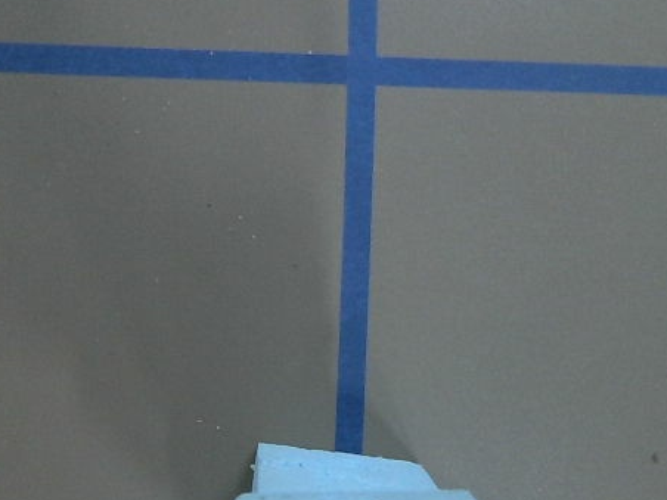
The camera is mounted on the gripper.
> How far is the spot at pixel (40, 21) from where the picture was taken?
~23.2 centimetres
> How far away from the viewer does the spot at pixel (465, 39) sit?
~24.5 centimetres
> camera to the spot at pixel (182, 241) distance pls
~23.8 centimetres
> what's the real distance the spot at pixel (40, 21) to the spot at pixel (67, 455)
~15.0 centimetres
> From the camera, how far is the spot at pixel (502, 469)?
~25.0 centimetres
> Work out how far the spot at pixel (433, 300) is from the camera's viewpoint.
~24.6 centimetres
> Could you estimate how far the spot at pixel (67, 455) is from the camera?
~23.7 centimetres
